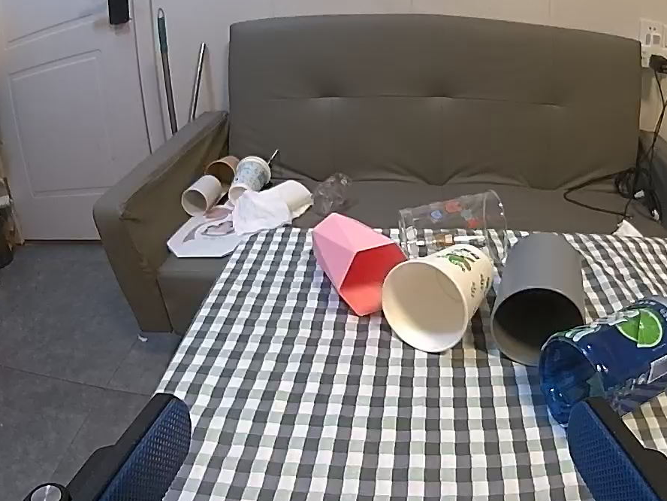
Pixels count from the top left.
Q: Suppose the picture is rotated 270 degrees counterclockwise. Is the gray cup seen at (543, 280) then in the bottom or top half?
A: bottom
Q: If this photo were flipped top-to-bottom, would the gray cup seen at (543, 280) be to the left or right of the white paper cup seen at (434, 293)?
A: right
